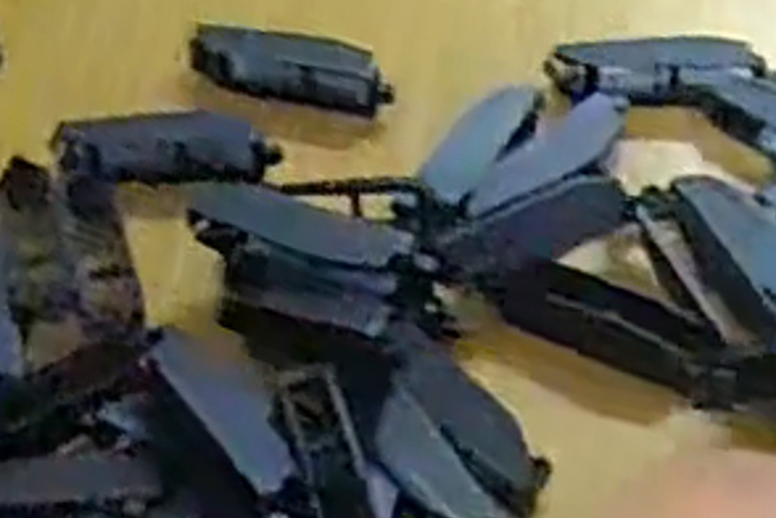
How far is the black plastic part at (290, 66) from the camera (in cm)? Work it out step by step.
Edge pixels: (187, 48), (393, 87)
Physical size ≈ 7.2 cm
Apparent size = √((393 − 187)² + (87 − 48)²) = 210 px
Focal length ≈ 1570 px
Distance = focal length × physical size ÷ apparent size = 1570 × 7.2 ÷ 210 = 53.8 cm
